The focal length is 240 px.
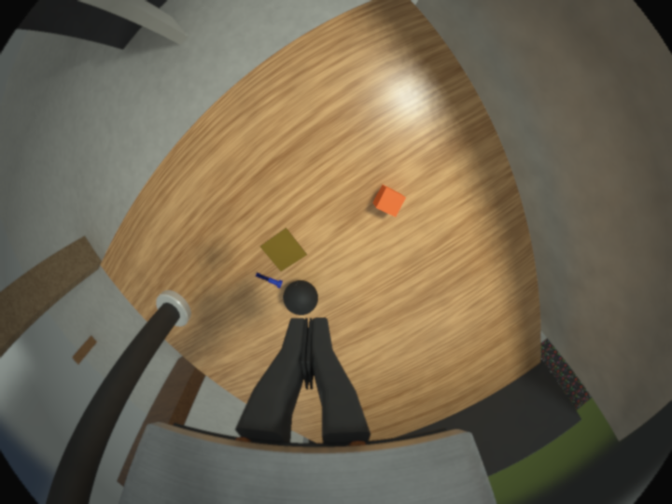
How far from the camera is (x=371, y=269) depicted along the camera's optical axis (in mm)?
418

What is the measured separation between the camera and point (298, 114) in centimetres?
31.4

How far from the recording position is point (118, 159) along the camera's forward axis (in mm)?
1052

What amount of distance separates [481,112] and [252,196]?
1.321 ft

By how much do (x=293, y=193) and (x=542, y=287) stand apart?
77.3 centimetres

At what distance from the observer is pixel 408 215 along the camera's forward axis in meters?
0.378

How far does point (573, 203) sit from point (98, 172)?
7.651ft

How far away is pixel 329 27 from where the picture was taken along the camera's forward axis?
0.832ft

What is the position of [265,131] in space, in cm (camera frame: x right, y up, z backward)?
(-10.6, 18.2, -32.3)

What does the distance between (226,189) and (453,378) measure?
718mm

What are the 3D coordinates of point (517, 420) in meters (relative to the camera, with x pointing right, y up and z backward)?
(0.587, -0.545, -0.490)

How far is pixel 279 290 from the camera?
0.437 metres

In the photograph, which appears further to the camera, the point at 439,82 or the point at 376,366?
the point at 376,366

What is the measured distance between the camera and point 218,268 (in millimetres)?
418

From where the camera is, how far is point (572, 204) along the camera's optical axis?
0.296 meters

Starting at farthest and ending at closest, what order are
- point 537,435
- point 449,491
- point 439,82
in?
point 537,435, point 439,82, point 449,491

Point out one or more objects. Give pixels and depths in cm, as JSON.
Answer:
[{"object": "bolt", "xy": [270, 280], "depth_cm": 41.4}, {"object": "cube", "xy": [388, 201], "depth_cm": 33.6}, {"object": "tile", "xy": [283, 249], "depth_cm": 40.0}, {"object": "ball", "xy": [301, 298], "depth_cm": 37.6}]

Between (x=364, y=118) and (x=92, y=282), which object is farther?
(x=92, y=282)
